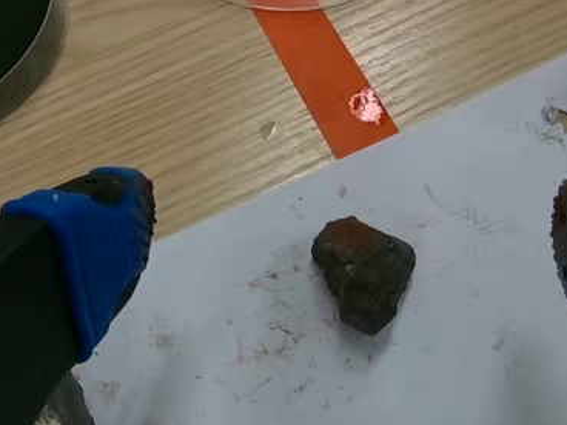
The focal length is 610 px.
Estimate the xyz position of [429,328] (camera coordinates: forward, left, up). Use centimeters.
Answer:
(15.2, -3.7, -2.9)

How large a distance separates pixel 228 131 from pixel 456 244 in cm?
7.1

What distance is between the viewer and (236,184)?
6.67 inches

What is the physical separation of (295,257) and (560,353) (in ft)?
0.231

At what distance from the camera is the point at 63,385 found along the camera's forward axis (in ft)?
0.453

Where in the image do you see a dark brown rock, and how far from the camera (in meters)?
[364,271], 0.141 meters

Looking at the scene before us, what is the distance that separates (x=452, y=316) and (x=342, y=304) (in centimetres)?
3.0

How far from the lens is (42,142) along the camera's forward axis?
0.178 metres

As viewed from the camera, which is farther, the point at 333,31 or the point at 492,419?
the point at 333,31

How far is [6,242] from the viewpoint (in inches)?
3.28

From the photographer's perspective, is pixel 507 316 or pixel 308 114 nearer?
pixel 507 316

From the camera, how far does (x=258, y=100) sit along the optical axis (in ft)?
0.587

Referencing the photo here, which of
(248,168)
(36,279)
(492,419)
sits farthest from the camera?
(248,168)

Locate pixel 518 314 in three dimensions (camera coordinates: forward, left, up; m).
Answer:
(0.152, -0.059, -0.026)

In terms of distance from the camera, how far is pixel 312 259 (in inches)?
6.31

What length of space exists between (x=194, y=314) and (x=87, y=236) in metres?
0.067

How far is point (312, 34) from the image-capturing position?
0.186 meters

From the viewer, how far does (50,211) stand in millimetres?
89
